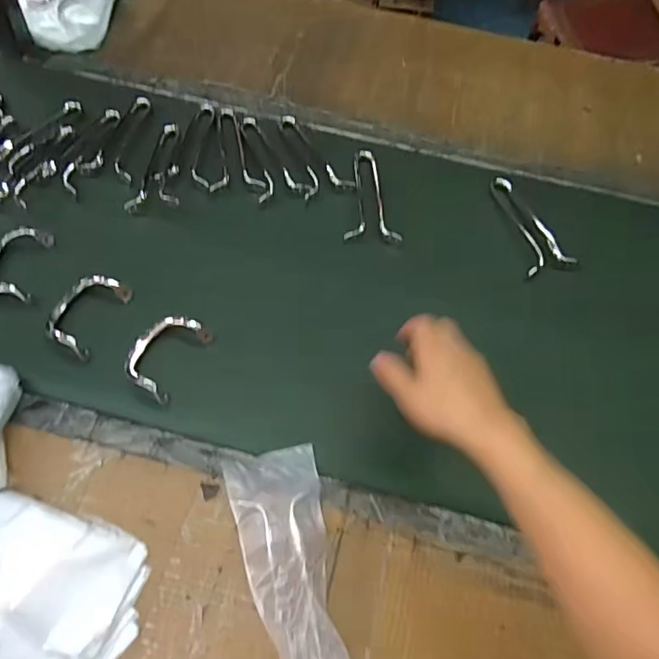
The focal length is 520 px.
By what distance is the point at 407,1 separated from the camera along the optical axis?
7.320 feet

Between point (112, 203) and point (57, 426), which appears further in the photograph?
point (112, 203)

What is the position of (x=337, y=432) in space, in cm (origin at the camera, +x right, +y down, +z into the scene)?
(1.0, 14.5, 71.2)

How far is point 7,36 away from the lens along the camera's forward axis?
29.95 inches

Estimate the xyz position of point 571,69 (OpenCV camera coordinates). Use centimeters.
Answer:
(39.3, -42.0, 92.9)

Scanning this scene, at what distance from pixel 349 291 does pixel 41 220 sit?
0.403 metres

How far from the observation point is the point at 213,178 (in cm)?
68.9

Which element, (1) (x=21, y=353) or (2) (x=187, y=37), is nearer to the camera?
(1) (x=21, y=353)

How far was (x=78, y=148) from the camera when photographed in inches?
27.57

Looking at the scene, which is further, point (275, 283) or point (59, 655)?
point (275, 283)

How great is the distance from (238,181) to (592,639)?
24.00 inches

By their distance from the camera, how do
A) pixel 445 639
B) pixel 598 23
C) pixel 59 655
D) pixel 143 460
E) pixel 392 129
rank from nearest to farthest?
pixel 59 655
pixel 445 639
pixel 143 460
pixel 392 129
pixel 598 23

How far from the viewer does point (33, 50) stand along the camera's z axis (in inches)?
31.22

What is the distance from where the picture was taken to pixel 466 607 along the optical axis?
17.98 inches

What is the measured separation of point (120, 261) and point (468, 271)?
1.470ft

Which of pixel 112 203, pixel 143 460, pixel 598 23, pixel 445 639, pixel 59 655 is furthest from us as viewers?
pixel 598 23

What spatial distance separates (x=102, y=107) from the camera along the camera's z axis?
29.44 inches

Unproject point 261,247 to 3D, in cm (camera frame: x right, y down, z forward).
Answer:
(-9.2, -10.7, 70.0)

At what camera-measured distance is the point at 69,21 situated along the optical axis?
2.674 ft

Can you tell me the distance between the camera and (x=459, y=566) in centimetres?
47.6

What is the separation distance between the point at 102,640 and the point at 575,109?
947 mm

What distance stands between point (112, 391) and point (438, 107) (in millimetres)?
633

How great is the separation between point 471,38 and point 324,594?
0.922 meters
